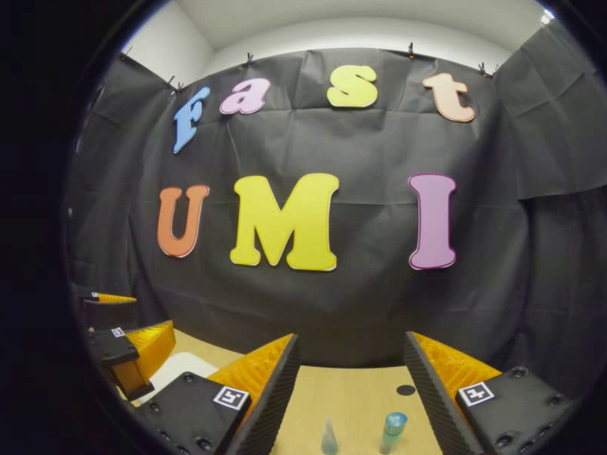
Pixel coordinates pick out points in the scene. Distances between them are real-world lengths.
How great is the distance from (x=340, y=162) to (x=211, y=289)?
0.63 meters

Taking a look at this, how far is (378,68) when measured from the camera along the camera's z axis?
0.71 meters

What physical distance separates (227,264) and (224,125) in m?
0.55

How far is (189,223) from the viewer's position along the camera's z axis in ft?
2.65

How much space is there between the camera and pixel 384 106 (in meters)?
0.70

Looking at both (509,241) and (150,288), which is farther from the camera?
(150,288)

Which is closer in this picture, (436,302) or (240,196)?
(436,302)

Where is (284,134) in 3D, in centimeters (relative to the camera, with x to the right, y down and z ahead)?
(-7.2, -33.8, 74.9)

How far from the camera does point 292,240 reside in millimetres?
735

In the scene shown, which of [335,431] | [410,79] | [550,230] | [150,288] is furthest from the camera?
[150,288]

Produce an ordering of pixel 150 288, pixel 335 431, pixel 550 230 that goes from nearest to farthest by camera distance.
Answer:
pixel 335 431 < pixel 550 230 < pixel 150 288

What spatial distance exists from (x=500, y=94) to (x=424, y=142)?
19.44 inches

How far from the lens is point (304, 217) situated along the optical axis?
0.72 m

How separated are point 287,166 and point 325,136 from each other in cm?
16.0

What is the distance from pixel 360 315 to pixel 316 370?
0.26 metres

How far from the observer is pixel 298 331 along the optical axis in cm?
71.8

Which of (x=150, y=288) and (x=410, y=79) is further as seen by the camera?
(x=150, y=288)

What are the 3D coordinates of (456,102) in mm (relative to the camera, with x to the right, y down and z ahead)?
(499, -519, 646)

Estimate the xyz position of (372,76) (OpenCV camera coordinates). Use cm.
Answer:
(20.8, -61.7, 70.9)

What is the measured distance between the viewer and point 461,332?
604mm

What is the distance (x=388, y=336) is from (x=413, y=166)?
59.4 centimetres

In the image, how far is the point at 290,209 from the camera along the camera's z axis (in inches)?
28.94

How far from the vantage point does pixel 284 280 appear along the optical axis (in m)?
0.73
